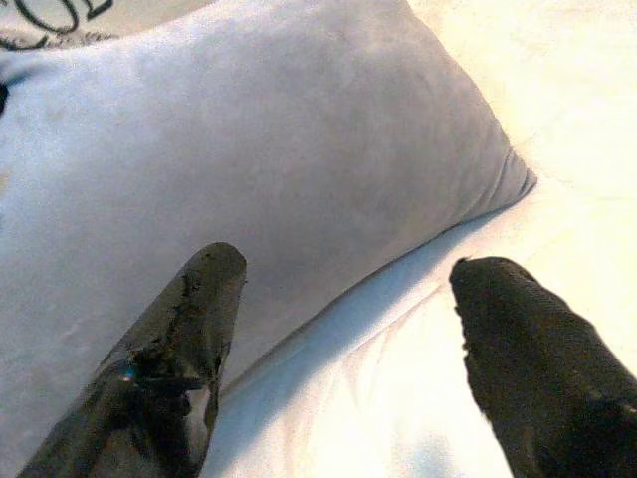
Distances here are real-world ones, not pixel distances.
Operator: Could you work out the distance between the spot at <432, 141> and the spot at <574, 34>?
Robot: 28.0 centimetres
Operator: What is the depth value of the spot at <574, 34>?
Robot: That's 39.3 centimetres.
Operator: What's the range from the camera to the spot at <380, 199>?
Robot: Depth: 22.9 centimetres.
